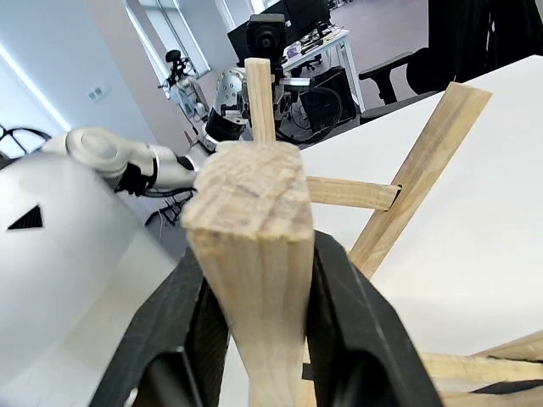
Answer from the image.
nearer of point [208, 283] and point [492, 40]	point [208, 283]
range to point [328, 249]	7 cm
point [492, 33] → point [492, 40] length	2 cm
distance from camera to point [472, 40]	78 cm
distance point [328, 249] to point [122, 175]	41 cm
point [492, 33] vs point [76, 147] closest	point [76, 147]
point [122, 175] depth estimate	39 cm
